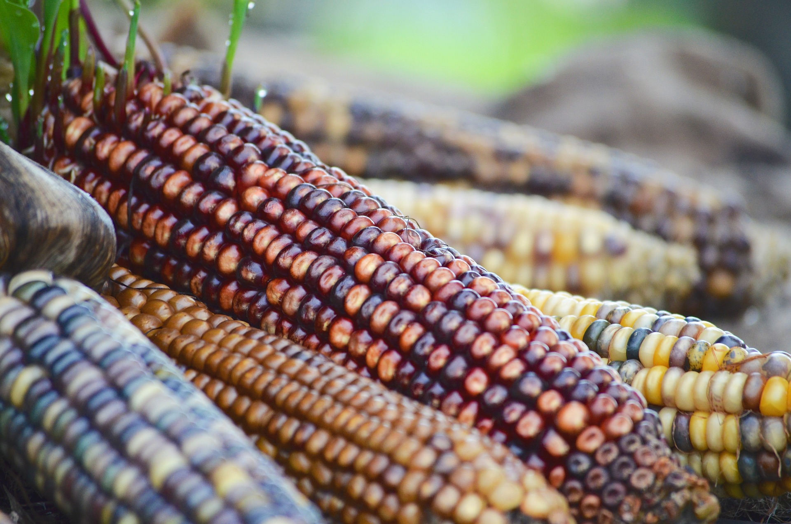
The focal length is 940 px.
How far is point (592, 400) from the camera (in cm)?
18.8
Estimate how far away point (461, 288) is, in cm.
19.8
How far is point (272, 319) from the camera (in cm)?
20.8
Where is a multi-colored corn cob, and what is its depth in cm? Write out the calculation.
Position in the image: (550, 242)
Edges: (365, 182), (694, 281)
Size in the image = √((694 − 365)² + (281 − 182)²) = 344 px
Physical size ≈ 11.0 cm
Depth = focal length × physical size ÷ size in the image = 940 × 11.0 ÷ 344 = 30.1 cm
